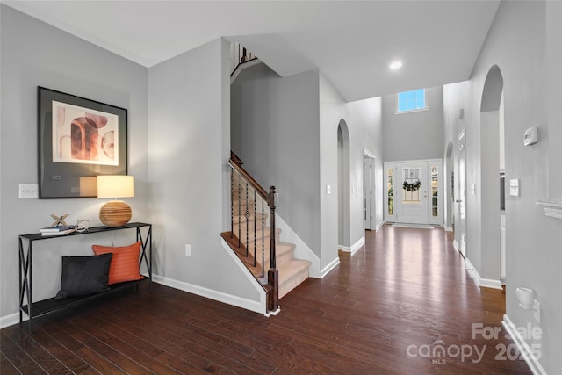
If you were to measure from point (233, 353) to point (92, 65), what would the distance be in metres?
3.28

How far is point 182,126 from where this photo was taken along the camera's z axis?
3.08 m

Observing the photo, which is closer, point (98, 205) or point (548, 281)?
point (548, 281)

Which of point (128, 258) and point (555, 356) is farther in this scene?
point (128, 258)

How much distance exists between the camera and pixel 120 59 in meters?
3.15

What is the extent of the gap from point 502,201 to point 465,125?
1.22m

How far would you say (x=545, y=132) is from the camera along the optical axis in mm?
1494

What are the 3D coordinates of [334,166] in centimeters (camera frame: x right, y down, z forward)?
(83, -33, 400)

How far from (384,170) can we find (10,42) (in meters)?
8.81

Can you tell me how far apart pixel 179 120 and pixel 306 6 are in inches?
73.1

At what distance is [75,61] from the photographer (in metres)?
2.74

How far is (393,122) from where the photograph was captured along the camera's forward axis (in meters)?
8.78

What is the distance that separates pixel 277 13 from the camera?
2.38 m

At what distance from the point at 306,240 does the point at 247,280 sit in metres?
1.23

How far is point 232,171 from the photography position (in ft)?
9.40

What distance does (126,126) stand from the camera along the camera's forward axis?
317 cm

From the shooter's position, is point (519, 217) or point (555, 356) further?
point (519, 217)

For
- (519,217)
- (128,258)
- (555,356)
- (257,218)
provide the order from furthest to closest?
(257,218) > (128,258) > (519,217) > (555,356)

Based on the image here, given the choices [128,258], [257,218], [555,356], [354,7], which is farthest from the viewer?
[257,218]

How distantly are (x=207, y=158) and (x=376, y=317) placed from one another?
91.4 inches

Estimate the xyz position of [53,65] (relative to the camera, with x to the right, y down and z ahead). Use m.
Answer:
(-2.27, -1.22, 2.56)

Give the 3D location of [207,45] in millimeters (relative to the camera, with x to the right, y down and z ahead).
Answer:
(-822, -1595, 2879)

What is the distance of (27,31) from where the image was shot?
2.39 metres
